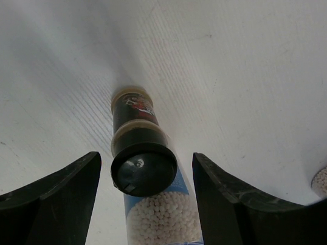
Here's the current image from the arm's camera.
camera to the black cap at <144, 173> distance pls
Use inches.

5.4 in from the camera.

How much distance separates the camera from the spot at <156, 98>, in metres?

It's about 0.235 m away.

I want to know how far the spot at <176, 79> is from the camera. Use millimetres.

Its depth is about 231 mm.

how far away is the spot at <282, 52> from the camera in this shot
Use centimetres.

It's 24.0 cm away.

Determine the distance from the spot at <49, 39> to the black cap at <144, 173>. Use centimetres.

Estimated: 13.9 cm.

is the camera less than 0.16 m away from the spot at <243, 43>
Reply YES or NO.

NO

